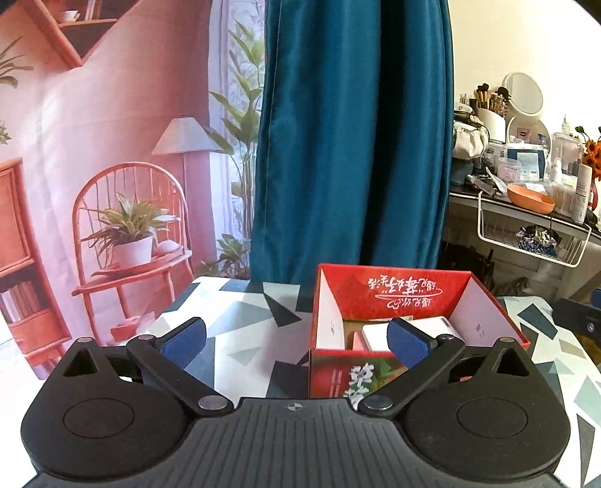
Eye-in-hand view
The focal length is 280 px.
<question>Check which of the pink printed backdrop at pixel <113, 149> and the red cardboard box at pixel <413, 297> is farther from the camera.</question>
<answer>The pink printed backdrop is the farther one.</answer>
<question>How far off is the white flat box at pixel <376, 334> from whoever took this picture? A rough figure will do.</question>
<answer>Close to 45 centimeters.</answer>
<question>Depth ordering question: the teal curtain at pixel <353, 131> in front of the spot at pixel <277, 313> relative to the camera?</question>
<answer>Yes</answer>
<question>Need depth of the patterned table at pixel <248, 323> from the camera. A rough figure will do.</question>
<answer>Close to 54 centimeters.</answer>
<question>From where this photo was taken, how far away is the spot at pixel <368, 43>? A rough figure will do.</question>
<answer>The spot at pixel <368, 43> sits about 40 centimeters away.</answer>
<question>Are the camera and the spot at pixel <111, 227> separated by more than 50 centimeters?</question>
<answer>Yes</answer>
